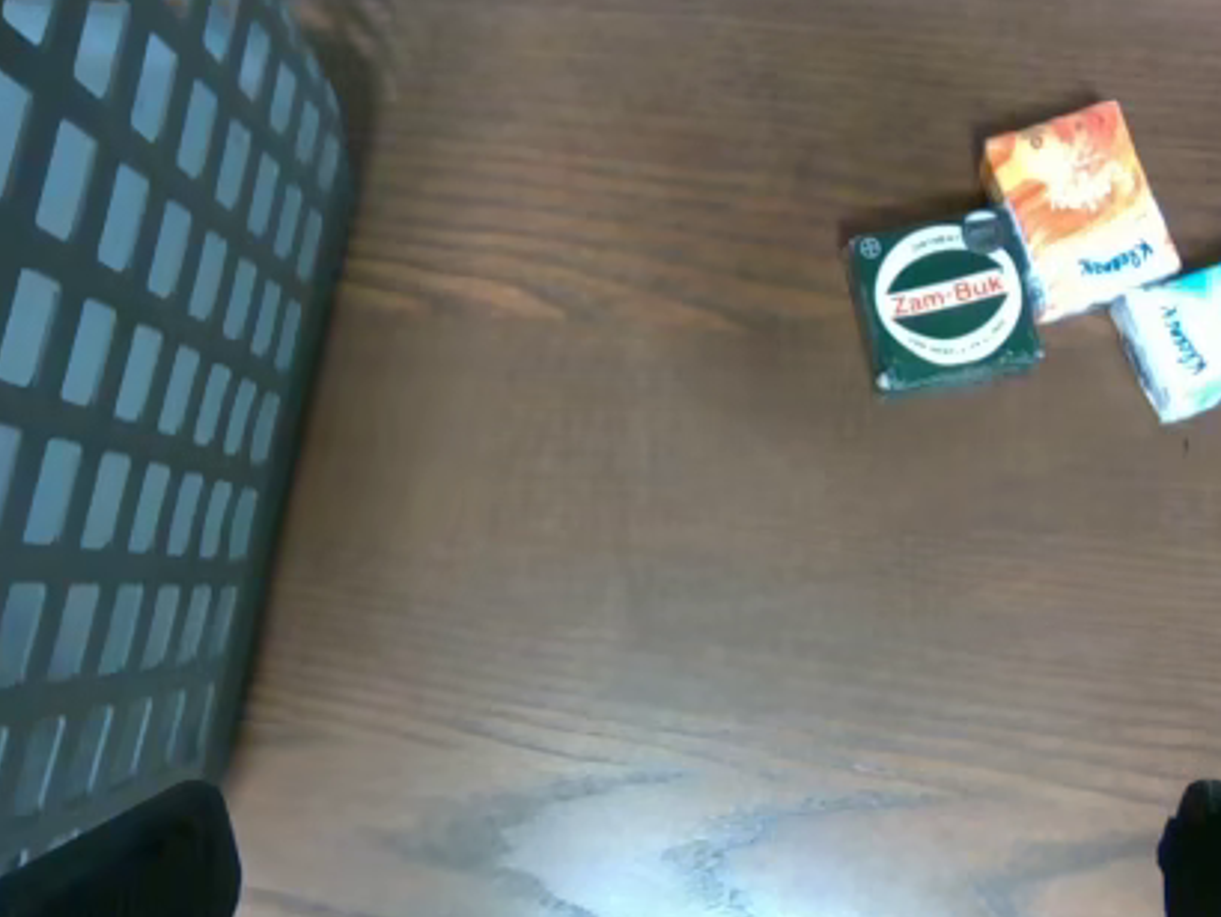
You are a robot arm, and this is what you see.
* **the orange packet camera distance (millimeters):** 372
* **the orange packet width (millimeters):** 50
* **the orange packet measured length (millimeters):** 74
